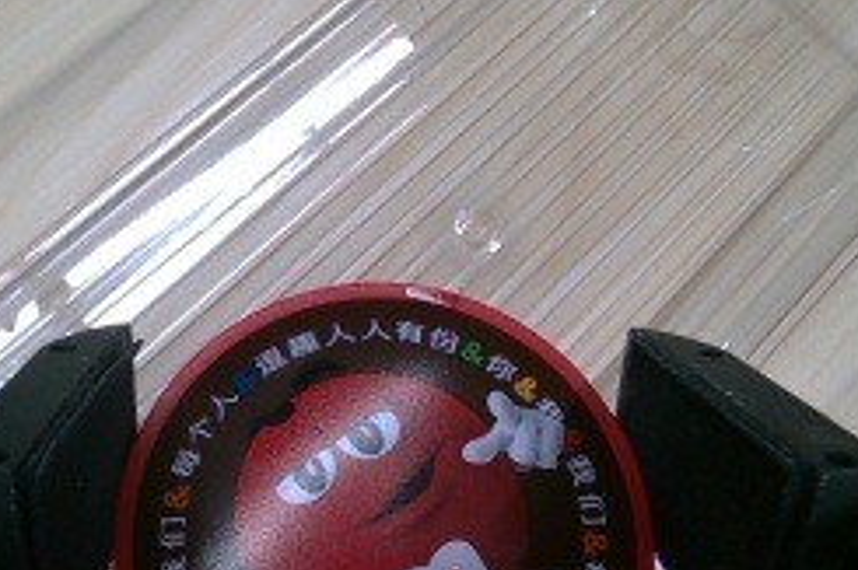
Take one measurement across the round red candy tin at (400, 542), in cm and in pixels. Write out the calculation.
Real span ~ 5.4 cm
Edges: (120, 542), (649, 542)
Span in pixels = 649 - 120 = 529 px
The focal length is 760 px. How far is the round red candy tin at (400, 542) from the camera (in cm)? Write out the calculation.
Depth = focal length * real span / span in pixels = 760 * 5.4 / 529 = 7.8 cm
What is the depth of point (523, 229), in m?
0.20
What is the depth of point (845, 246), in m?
0.21
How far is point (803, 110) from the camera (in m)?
0.22
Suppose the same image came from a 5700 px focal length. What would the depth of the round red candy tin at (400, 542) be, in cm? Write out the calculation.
Depth = focal length * real span / span in pixels = 5700 * 5.4 / 529 = 58.2 cm
